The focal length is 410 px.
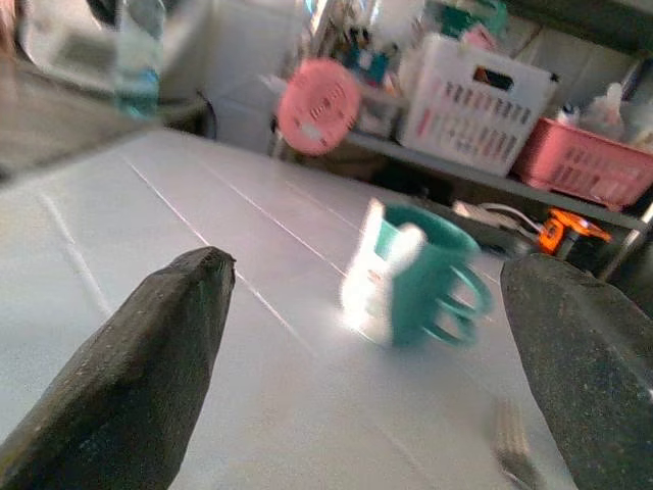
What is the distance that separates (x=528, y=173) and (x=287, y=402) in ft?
2.40

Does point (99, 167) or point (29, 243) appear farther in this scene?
point (99, 167)

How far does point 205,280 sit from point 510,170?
33.98 inches

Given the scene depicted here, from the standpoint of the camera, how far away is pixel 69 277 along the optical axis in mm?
284

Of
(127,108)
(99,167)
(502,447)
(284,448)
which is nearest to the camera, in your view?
(284,448)

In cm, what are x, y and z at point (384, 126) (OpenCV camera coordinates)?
(10.8, -20.5, 76.8)

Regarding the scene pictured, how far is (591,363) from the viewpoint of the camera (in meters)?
0.07

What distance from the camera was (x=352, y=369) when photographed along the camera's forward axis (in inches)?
11.13

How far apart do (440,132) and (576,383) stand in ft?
2.36

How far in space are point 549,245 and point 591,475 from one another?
2.015 feet

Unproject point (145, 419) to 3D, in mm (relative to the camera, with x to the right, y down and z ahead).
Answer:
(-27, 27, 61)

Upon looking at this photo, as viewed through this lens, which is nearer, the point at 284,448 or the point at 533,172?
the point at 284,448

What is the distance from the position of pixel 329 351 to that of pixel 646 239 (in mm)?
843

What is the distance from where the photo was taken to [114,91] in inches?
28.45

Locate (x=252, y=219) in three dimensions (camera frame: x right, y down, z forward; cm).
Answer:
(-8.4, -1.9, 47.1)

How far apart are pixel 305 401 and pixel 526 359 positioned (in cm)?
17.9

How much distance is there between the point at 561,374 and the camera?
0.252 feet

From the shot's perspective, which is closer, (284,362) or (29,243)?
(284,362)

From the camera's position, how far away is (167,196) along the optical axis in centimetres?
46.3

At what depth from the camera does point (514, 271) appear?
0.308 feet

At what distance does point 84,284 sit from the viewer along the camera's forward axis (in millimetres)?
282

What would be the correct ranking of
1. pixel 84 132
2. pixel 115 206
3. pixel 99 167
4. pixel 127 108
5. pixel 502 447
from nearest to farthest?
pixel 502 447, pixel 115 206, pixel 99 167, pixel 84 132, pixel 127 108

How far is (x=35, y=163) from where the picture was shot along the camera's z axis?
1.451ft
